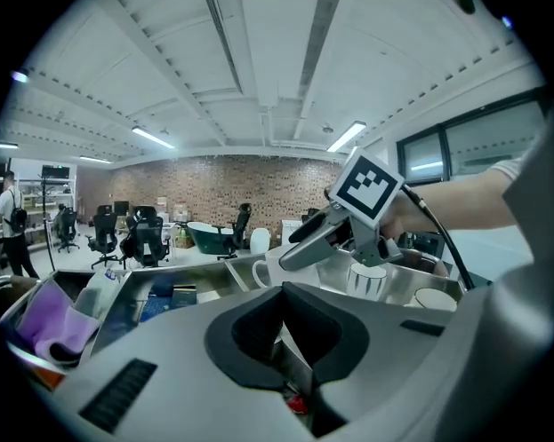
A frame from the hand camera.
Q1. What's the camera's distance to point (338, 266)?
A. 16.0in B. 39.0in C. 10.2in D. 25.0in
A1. A. 16.0in

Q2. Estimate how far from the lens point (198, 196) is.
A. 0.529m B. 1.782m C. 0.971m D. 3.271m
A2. D. 3.271m

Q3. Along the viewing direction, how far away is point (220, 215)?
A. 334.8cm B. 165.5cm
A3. A. 334.8cm

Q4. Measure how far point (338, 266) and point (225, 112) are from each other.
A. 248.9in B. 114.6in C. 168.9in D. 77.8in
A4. B. 114.6in

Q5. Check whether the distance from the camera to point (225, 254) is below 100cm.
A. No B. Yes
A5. A. No

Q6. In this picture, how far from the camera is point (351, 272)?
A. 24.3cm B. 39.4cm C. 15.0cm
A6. A. 24.3cm

